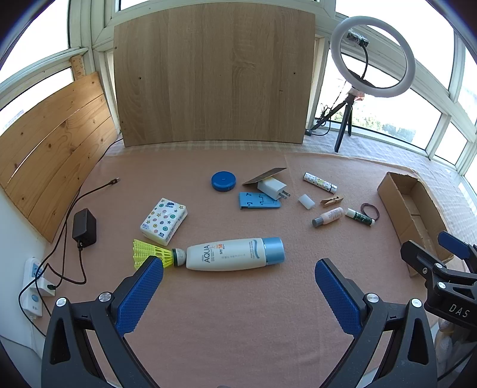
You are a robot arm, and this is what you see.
**How far are the yellow shuttlecock @ (143, 249) and the white AQUA sunscreen bottle @ (244, 253) from each other?**
14.0 cm

**How wide is the white AQUA sunscreen bottle @ (244, 253) from the gripper's point of view?**
4.4 cm

**Which of these two is further from the camera: the yellow shuttlecock @ (143, 249), the black adapter @ (83, 221)?**
The black adapter

